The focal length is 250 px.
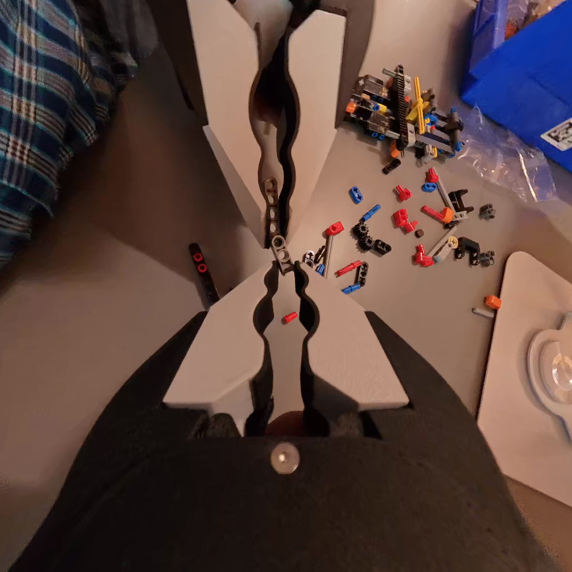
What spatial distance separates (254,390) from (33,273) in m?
0.169

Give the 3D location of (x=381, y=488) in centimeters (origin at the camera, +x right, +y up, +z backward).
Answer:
(1.8, -3.7, -4.5)

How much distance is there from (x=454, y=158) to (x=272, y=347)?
29.4 centimetres

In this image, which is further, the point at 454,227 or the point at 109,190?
the point at 454,227

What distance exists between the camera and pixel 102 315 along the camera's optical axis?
6.14 inches

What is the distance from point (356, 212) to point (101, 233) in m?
0.201

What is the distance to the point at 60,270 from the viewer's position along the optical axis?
0.505 ft

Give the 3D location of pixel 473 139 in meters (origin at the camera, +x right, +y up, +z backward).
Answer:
(0.218, 0.170, -0.286)

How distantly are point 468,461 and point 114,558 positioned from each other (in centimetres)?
6.7

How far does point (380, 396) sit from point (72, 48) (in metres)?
0.217

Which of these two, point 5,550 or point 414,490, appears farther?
point 5,550

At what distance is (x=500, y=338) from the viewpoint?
24.3 cm

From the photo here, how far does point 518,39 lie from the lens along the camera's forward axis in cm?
23.4

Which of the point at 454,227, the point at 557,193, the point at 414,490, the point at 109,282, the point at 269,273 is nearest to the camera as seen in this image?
the point at 414,490

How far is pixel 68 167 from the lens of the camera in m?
0.166

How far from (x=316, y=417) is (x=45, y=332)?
180 millimetres

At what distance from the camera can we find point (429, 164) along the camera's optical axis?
10.48 inches

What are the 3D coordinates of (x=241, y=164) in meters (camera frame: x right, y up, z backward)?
(-0.021, 0.058, -0.118)

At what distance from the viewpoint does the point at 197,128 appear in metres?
0.198

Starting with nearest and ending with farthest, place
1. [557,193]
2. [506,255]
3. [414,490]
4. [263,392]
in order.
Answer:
[414,490] → [263,392] → [506,255] → [557,193]

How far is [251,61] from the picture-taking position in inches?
4.07

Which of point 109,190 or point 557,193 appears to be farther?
point 557,193

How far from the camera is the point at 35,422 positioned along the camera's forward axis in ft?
0.449
